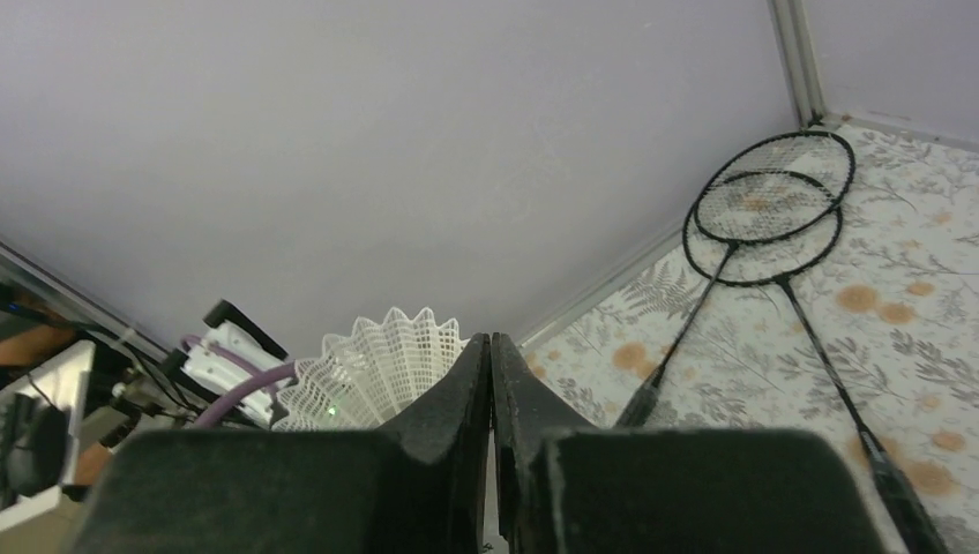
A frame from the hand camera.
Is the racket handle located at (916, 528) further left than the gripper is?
no
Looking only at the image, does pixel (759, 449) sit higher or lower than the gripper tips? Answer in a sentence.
Pixel (759, 449) is lower in the image.
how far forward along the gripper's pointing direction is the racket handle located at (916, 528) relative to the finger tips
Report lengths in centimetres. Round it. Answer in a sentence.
Ignoring sideways offset, the racket handle located at (916, 528) is ahead of the fingertips along the gripper's axis by 2 centimetres.
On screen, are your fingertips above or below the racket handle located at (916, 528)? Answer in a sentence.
The fingertips appear above the racket handle located at (916, 528) in the photo.
